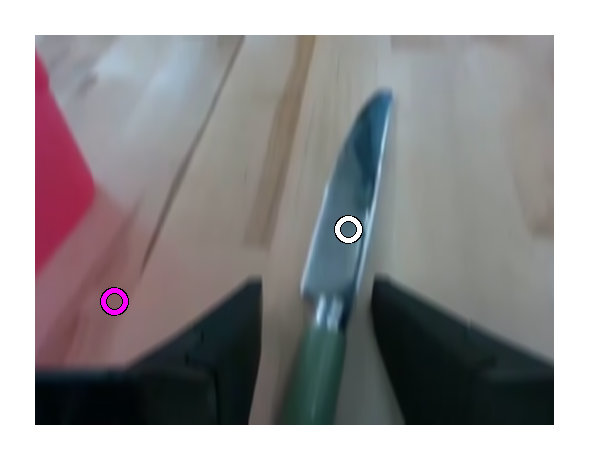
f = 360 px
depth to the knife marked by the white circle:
113 millimeters
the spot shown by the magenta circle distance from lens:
126 millimeters
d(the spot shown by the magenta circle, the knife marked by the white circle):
87 millimeters
